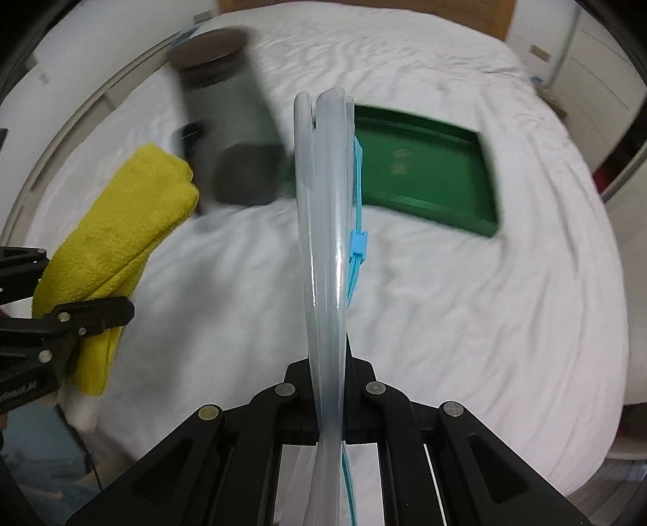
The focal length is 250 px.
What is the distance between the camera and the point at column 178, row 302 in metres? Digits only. 0.269
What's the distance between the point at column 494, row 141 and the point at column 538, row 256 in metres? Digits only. 0.279
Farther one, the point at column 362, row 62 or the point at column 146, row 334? point at column 362, row 62
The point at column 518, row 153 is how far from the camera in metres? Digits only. 0.394
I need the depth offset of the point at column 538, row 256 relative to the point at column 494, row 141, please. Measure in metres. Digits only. -0.104
